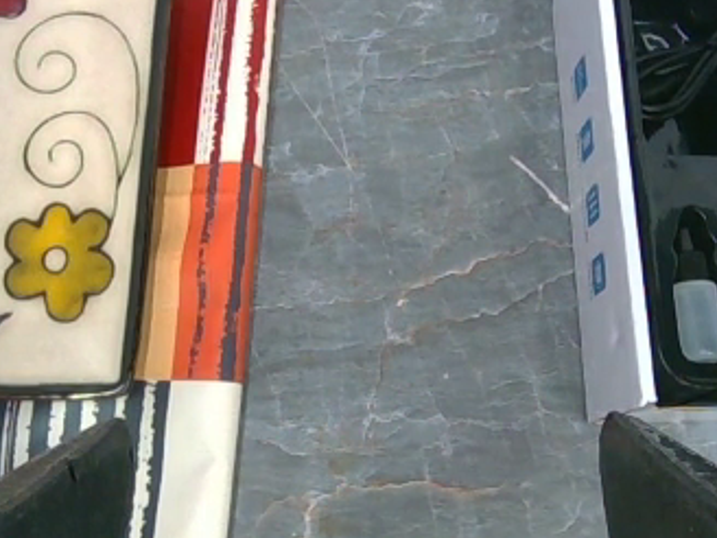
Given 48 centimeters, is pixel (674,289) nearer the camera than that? yes
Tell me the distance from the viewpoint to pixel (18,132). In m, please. 0.361 meters
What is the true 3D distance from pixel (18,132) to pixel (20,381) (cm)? 10.6 centimeters
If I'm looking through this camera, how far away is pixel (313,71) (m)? 0.398 meters
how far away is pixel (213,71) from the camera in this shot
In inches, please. 14.7 inches
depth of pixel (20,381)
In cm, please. 32.7 centimeters
